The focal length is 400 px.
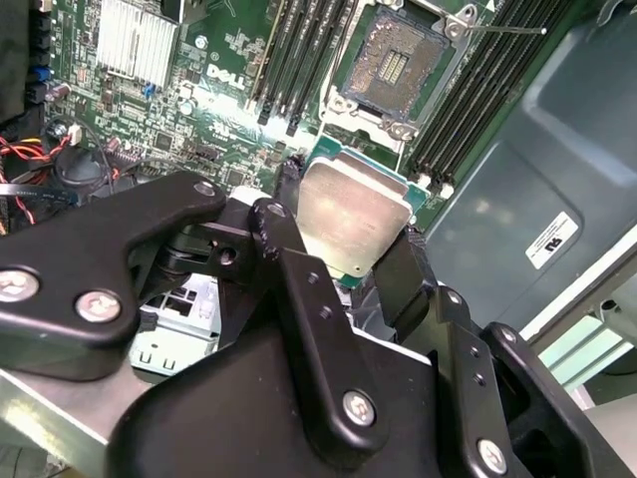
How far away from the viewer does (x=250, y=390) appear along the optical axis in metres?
0.065

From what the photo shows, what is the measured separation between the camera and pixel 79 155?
0.301 meters

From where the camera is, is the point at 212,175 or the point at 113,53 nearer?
the point at 113,53

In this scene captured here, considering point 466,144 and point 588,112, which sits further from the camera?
point 466,144

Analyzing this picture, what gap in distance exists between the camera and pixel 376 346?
0.090m

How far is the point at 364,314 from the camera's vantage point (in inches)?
15.36

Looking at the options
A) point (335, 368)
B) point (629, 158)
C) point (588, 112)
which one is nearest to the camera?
point (335, 368)

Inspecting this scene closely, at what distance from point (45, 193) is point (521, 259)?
0.282 metres

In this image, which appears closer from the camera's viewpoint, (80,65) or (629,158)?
(629,158)

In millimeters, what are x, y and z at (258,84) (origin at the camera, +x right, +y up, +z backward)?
(-41, 105, -266)

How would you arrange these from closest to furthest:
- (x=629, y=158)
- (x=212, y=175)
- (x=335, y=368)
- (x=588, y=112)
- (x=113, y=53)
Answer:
(x=335, y=368)
(x=629, y=158)
(x=588, y=112)
(x=113, y=53)
(x=212, y=175)

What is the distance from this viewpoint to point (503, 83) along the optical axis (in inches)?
10.44

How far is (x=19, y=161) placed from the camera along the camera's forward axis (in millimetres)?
264

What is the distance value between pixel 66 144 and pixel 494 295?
1.015 feet

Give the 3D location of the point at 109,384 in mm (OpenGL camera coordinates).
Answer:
(-33, -23, -62)

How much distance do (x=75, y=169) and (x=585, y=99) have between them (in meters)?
0.352

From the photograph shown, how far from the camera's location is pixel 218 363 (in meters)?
0.067

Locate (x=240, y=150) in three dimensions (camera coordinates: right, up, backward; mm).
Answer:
(-59, 67, -297)

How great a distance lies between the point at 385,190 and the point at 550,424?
0.281 feet

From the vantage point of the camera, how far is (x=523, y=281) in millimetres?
215

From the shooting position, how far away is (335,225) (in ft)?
0.481

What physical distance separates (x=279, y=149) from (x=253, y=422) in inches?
10.00

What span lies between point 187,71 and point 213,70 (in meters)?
0.018
